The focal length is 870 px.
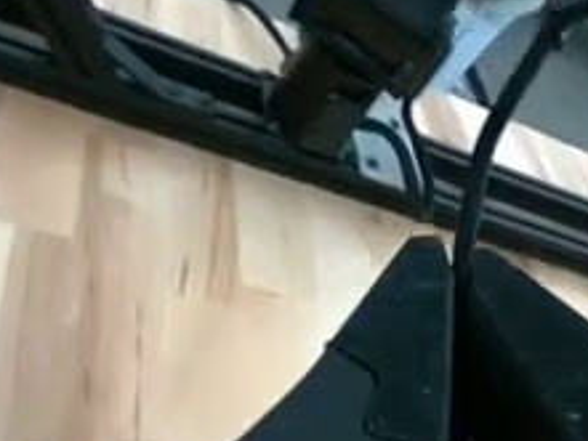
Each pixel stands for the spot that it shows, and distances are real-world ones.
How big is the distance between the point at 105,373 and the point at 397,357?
31.4 cm

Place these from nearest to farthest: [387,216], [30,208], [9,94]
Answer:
[30,208], [9,94], [387,216]

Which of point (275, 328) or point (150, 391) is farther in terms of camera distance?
point (275, 328)

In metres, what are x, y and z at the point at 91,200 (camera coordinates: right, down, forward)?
(-0.098, -0.011, 0.433)

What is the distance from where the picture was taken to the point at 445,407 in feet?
0.220

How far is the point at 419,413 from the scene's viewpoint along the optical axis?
6.5cm

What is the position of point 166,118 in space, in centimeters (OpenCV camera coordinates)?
(-7.0, -5.8, 48.7)

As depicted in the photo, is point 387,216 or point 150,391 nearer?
point 150,391

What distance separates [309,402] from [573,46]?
12.208ft

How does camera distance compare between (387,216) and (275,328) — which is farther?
(387,216)

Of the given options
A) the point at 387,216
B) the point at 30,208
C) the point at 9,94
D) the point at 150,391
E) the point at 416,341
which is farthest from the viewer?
the point at 387,216

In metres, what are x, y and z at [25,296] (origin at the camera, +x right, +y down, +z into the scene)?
(-0.112, 0.031, 0.378)

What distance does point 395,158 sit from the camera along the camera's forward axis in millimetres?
553

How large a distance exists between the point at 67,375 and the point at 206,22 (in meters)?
0.313

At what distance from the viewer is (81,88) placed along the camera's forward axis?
466mm

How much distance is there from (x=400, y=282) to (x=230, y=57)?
1.680 feet

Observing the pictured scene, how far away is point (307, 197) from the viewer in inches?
20.58

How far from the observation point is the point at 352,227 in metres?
0.527

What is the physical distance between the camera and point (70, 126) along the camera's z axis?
0.460 meters

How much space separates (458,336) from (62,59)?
0.406 meters

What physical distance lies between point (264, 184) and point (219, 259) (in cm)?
7.5

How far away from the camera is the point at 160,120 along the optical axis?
487mm

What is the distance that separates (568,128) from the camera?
9.495ft
